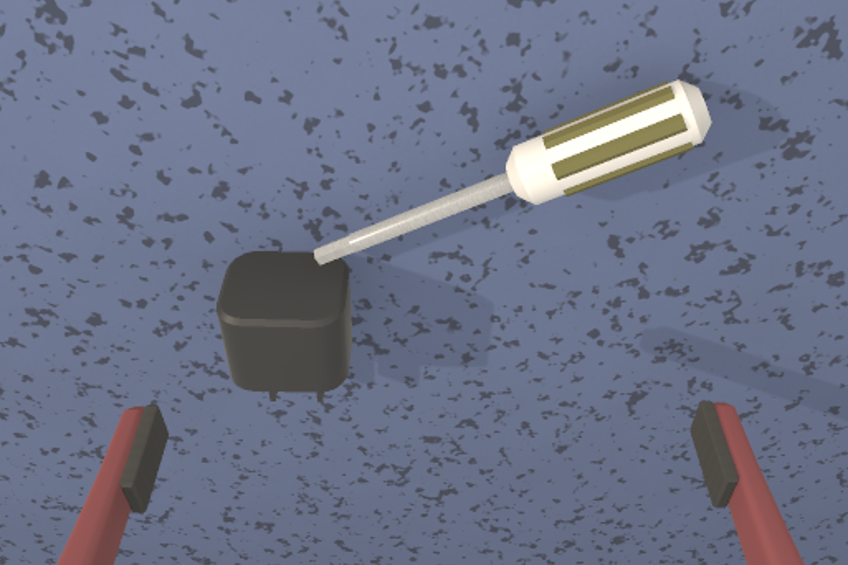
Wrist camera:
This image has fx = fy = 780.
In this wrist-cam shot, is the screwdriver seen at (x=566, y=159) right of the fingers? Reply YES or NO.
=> YES
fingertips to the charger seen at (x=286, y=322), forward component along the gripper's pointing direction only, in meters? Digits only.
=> 0.038
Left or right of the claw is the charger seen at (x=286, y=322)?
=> left
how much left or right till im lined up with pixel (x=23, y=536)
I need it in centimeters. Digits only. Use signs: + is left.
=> 15.2
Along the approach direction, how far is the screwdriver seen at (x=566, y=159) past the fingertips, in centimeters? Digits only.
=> 4.9
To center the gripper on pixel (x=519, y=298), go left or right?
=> right
